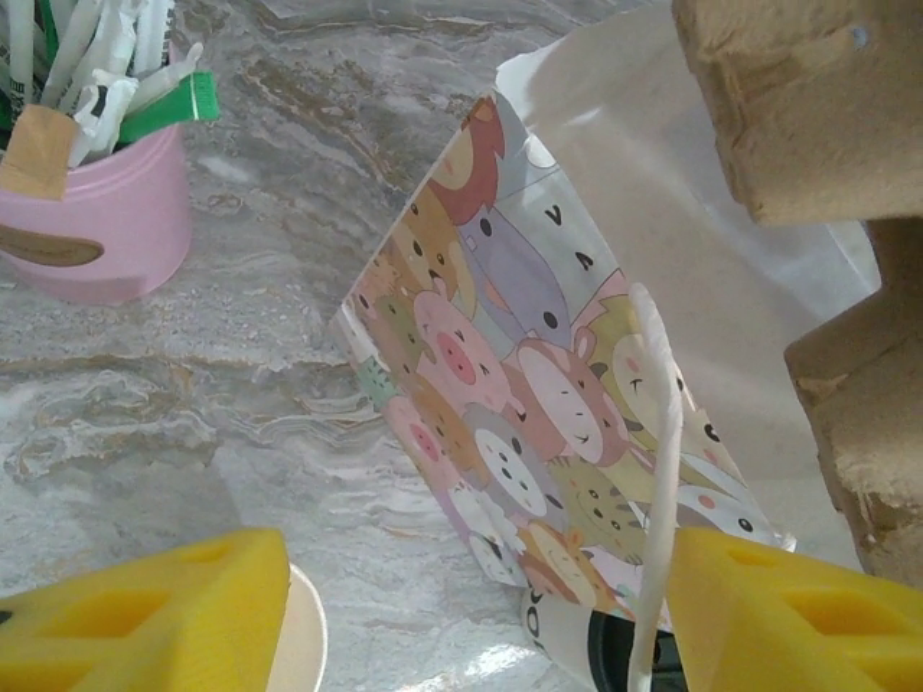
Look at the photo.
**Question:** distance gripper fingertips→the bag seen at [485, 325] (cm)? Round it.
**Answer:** About 13 cm

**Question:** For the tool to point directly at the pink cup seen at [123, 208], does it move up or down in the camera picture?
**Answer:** Up

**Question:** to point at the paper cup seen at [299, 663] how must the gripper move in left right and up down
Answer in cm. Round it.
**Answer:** Left 8 cm; down 17 cm

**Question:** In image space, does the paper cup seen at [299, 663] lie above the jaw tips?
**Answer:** No

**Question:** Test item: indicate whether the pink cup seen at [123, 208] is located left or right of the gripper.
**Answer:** Left

